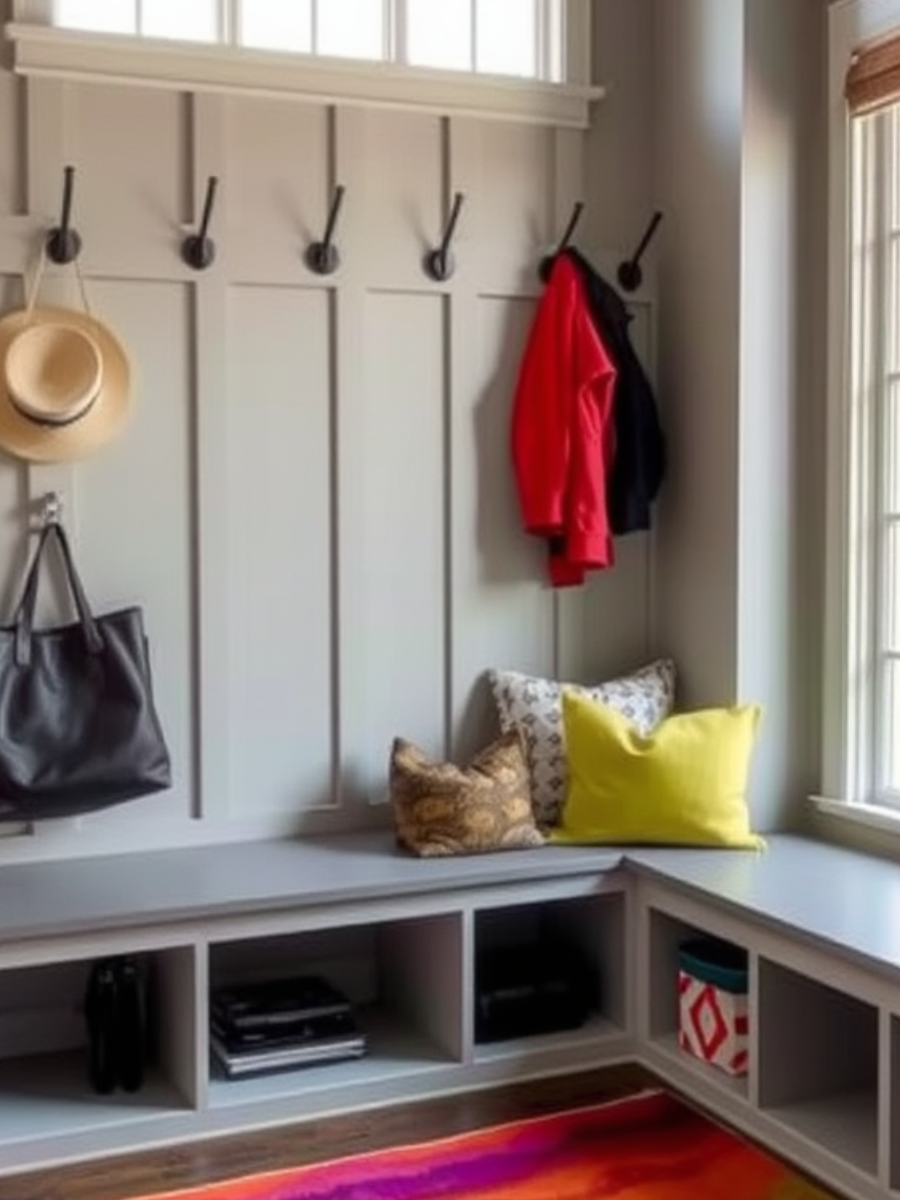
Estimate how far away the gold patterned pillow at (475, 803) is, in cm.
320.7
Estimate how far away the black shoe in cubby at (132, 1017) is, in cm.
295.7
